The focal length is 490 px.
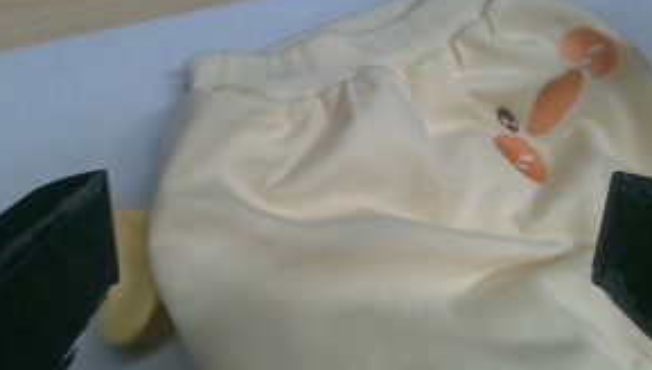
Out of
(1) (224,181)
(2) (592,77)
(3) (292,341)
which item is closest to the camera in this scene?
(3) (292,341)

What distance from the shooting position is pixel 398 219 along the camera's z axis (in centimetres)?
19.2

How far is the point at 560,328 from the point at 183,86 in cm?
17.9

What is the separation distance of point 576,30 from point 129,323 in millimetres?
261

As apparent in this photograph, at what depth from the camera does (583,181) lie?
233 mm

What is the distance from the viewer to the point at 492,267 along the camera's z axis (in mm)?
205

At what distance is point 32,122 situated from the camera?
0.187 metres

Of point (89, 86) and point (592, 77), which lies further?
point (592, 77)

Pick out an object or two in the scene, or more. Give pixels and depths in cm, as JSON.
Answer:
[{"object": "cloth", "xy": [364, 258], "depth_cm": 18.2}]

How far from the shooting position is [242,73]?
207 millimetres

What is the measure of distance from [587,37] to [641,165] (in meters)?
0.074

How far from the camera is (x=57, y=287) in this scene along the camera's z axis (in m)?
0.068

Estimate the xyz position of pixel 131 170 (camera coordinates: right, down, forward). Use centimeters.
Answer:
(-7.7, -0.6, 19.1)

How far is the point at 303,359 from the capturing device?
0.147 metres

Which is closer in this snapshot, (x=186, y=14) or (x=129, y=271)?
(x=129, y=271)

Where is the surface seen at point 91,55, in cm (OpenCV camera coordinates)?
(-10.4, -5.8, 21.0)

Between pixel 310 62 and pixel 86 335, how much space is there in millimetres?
138

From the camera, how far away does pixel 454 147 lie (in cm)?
23.4
